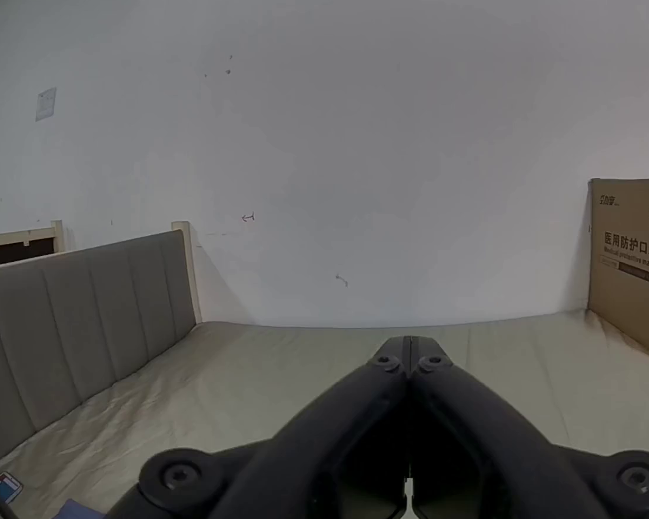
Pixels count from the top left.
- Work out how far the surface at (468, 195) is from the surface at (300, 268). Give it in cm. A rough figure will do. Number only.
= 63
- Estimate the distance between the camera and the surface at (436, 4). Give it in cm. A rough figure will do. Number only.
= 89
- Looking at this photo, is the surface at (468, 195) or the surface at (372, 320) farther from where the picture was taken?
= surface at (372, 320)
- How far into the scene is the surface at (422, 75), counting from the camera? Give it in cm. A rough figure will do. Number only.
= 97
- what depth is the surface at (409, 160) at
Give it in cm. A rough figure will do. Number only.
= 104
